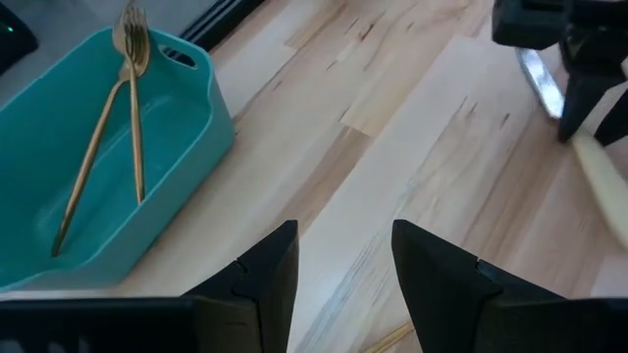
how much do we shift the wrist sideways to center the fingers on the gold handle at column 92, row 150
From here, 19.6 centimeters left.
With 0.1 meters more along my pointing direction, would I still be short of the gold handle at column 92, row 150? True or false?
true
